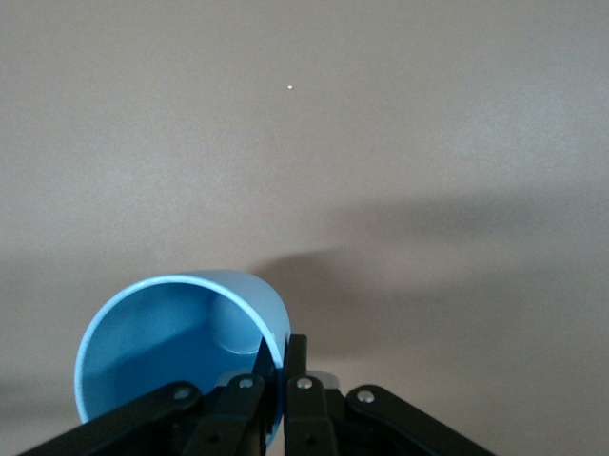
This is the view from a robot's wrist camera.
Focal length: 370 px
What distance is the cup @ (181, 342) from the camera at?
about 19 cm
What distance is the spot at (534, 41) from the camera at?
about 24 cm
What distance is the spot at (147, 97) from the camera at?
about 25 cm
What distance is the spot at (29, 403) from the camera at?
about 27 cm
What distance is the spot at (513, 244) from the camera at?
about 25 cm
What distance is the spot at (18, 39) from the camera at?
about 25 cm
